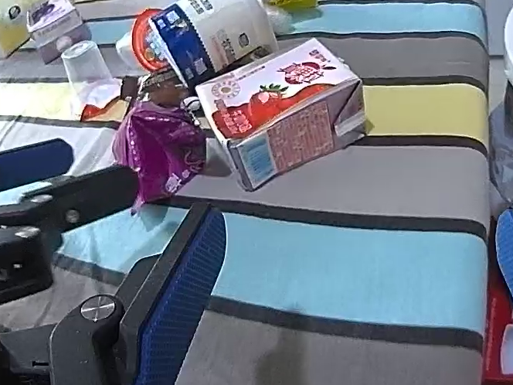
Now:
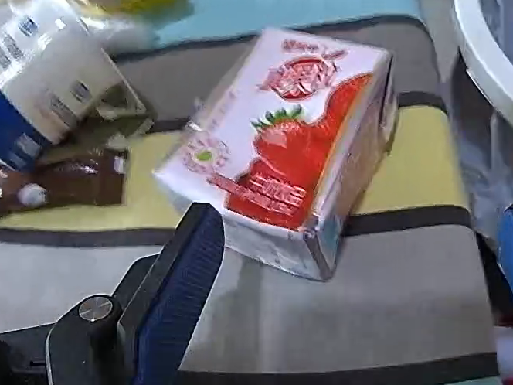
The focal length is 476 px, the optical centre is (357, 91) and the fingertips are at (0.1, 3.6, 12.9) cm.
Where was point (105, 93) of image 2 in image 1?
[258, 47]
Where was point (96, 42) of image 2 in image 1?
[263, 8]
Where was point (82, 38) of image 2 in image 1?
[254, 5]
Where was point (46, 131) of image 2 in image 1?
[214, 59]
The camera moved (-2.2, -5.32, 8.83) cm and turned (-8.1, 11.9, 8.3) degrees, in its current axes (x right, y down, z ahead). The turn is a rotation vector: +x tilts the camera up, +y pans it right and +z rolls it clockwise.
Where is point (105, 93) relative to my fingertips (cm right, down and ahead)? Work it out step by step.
In image 1: (258, 47)
Lens distortion: large, but it has little effect on this depth
With the camera's turn undone = (258, 47) rotated by (8.1, -11.9, -8.3) degrees = (134, -4)
Parallax in y = -4 - 93 = -97 px
Pixels from centre = -4 - 91 = -95 px
Depth = (focal length × move down - pixels from centre × move ahead) / parallax = (476 × (-5.32) - (-95) × 8.83) / (-97) = (-2532.32 - (-838.85)) / (-97) = -1693.47 / (-97) = 17.5 cm
Right of the camera ≈ -10.3 cm
Down from the camera ≈ 0.1 cm
From the fingertips = (right, down, depth) - fingertips = (-10.3, 0.1, 17.5) - (0.1, 3.6, 12.9) = (-10.4, -3.5, 4.6) cm
Would the fingertips close on that exact spot? no
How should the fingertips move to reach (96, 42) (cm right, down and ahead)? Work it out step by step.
In image 1: (263, 8)
Lens distortion: large, but it has little effect on this depth
With the camera's turn undone = (263, 8) rotated by (8.1, -11.9, -8.3) degrees = (131, -48)
Parallax in y = -48 - 42 = -90 px
Pixels from centre = -48 - 91 = -139 px
Depth = (focal length × move down - pixels from centre × move ahead) / parallax = (476 × (-5.32) - (-139) × 8.83) / (-90) = (-2532.32 - (-1227.37)) / (-90) = -1304.95 / (-90) = 14.5 cm
Right of the camera ≈ -9.0 cm
Down from the camera ≈ -1.7 cm
From the fingertips = (right, down, depth) - fingertips = (-9.0, -1.7, 14.5) - (0.1, 3.6, 12.9) = (-9.1, -5.3, 1.6) cm
Would the fingertips close on that exact spot? no
